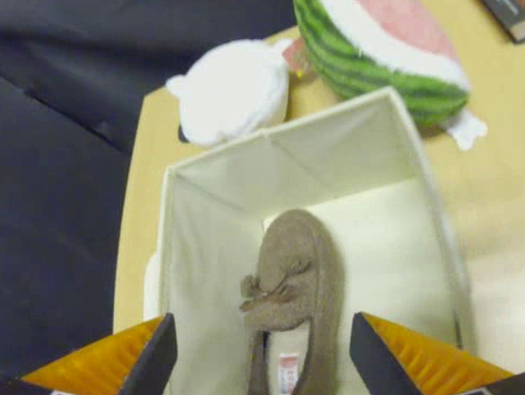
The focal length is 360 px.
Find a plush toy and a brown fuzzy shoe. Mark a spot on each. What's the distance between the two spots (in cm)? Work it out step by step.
Plush toy: pixel (230, 93), depth ≈ 40.9 cm
Brown fuzzy shoe: pixel (294, 287), depth ≈ 30.8 cm
Difference in the image plane ≈ 23.0 cm
Depth difference = 40.9 − 30.8 = 10.1 cm
Total distance = √(difference in the image plane² + depth difference²) = √(23.0² + 10.1²) = 25.1 cm
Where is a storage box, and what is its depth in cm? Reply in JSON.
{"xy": [334, 163], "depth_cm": 31.4}
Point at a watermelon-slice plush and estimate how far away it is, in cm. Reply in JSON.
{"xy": [374, 37], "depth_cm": 31.1}
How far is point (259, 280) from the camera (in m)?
0.343
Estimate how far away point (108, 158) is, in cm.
94.7
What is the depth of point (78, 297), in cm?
76.5
